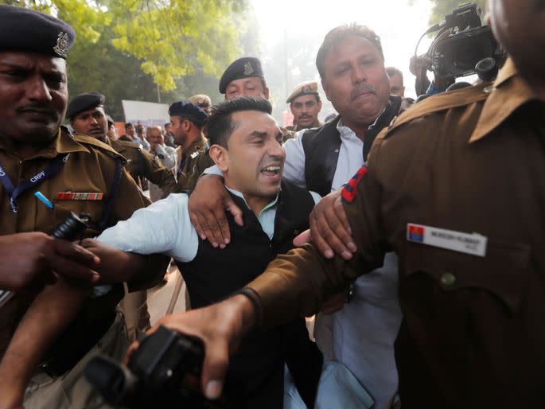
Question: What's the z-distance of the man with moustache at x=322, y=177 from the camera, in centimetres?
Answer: 101.3cm

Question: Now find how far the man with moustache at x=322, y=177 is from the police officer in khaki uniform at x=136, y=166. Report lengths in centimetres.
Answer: 129.5cm

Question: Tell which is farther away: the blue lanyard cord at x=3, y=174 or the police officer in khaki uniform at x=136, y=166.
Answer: The police officer in khaki uniform

